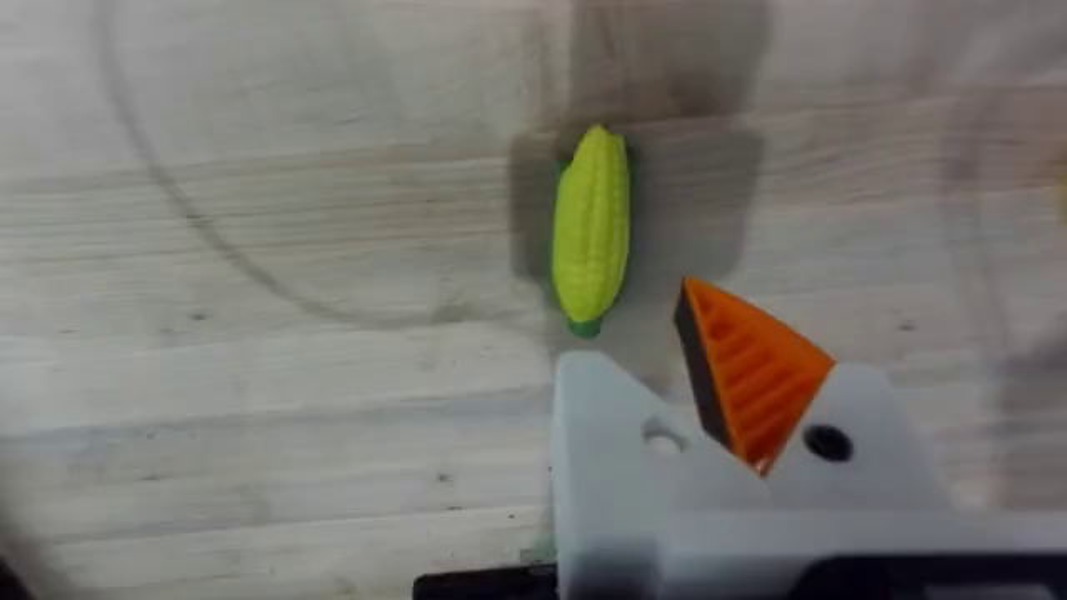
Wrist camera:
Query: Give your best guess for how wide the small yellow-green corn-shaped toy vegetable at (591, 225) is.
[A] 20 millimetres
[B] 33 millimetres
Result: B
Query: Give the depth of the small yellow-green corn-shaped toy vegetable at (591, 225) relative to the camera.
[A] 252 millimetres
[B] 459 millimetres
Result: A
